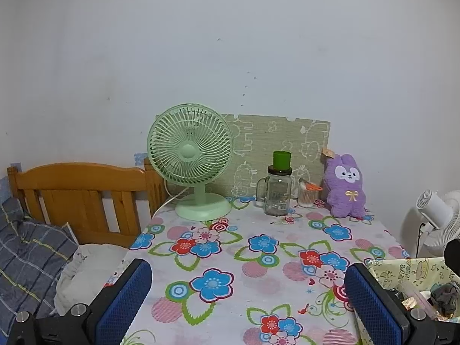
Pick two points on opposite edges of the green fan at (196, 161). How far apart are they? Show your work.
True size ≈ 20.8 cm
Edges: (149, 160), (229, 163)
Size in the image = √((229 − 149)² + (163 − 160)²) = 80 px
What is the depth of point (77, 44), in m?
0.582
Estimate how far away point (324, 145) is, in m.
0.765
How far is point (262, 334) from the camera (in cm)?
31.7
